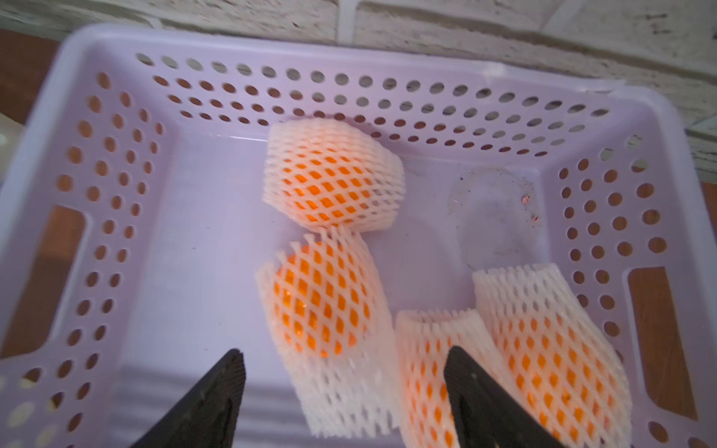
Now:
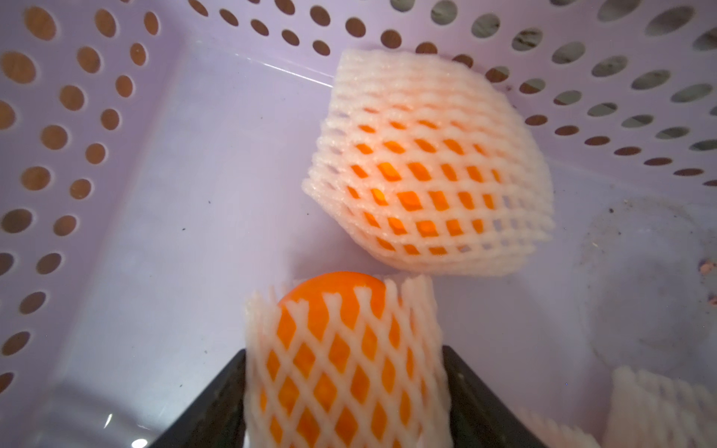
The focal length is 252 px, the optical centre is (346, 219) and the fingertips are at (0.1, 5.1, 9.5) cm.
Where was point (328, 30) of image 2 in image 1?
[264, 113]
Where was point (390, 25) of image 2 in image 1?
[295, 106]
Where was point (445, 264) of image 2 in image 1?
[345, 221]
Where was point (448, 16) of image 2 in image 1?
[322, 98]
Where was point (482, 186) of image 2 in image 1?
[349, 175]
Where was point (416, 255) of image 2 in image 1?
[328, 220]
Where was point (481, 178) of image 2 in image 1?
[348, 171]
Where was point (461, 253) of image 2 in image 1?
[350, 213]
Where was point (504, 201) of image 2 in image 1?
[365, 181]
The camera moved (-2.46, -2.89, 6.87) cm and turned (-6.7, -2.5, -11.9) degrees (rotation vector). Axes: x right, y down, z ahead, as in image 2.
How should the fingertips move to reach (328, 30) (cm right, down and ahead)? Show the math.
Match in image 1: (264, 113)
Lens distortion: small, but non-square pixels can throw off triangulation
Depth by eye ≈ 10.0 cm
Right of the camera ≈ -0.7 cm
Down from the camera ≈ -7.0 cm
Offset = (right, down, depth) − fingertips = (-0.7, -7.0, 10.0) − (0.1, 5.1, 9.5) = (-0.8, -12.1, 0.5) cm
If I closed now, would that point be between the fingertips? no
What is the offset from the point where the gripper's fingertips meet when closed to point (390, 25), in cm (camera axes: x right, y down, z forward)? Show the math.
Match in image 1: (295, 106)
Lens distortion: small
Corrected for the turn = (295, 106) rotated by (6.7, 2.5, 11.9) degrees = (332, 62)
Shift in x = 332 − 390 = -58 px
Pixels from centre = 332 − 346 = -14 px
Depth = (focal length × move right − pixels from centre × move ahead) / shift = (252 × (-2.46) − (-14) × 6.87) / (-58) = (-619.92 − (-96.18)) / (-58) = -523.74 / (-58) = 9.0 cm
Right of the camera ≈ 1.6 cm
Down from the camera ≈ -6.5 cm
Offset = (right, down, depth) − fingertips = (1.6, -6.5, 9.0) − (0.1, 5.1, 9.5) = (1.5, -11.6, -0.5) cm
If I closed now, would that point be between the fingertips? no
